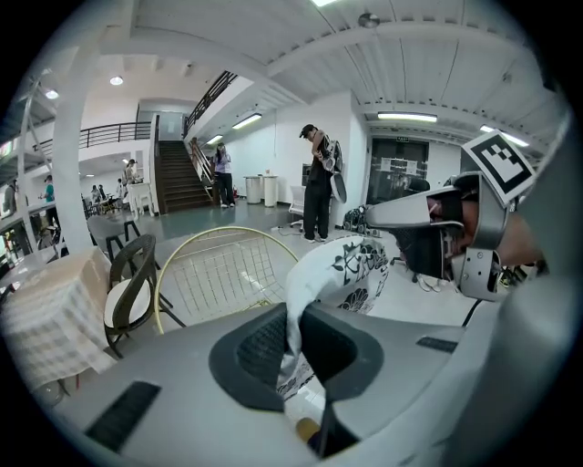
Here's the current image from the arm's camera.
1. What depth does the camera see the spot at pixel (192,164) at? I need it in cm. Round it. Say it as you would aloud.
three hundred eighty-two centimetres
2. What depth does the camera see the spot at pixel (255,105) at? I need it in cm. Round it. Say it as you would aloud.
two hundred fifty-eight centimetres
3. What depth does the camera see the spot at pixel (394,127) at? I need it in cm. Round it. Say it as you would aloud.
two hundred sixty-seven centimetres
